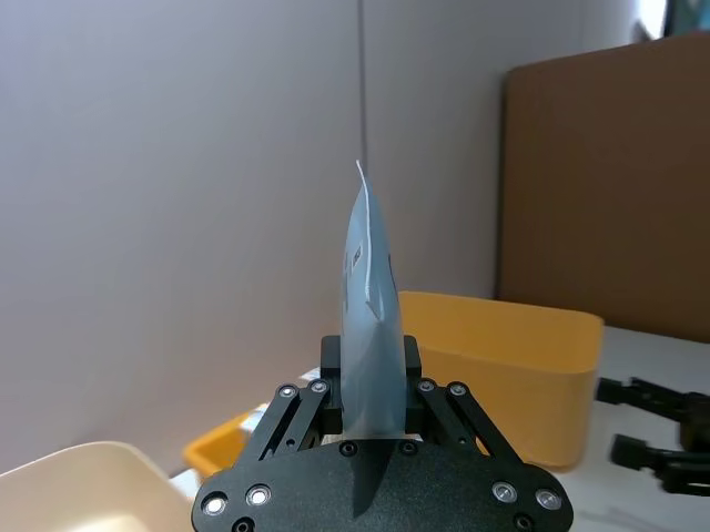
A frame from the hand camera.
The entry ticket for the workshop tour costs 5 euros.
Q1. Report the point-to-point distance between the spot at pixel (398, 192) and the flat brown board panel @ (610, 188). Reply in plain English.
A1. approx 413 millimetres

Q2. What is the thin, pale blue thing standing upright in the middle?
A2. A plastic pouch or packet

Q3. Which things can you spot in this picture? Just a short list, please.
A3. Gripper, pouch, plastic containers, brown panel, wall

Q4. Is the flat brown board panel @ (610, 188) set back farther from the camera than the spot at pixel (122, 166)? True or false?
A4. True

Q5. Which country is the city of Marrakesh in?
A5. Morocco

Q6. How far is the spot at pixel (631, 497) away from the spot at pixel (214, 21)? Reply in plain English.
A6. ~615 millimetres

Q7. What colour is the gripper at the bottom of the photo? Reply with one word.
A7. Black

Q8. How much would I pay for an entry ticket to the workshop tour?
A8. 5 euros

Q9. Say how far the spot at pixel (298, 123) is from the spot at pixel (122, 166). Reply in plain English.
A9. 217 millimetres or so.

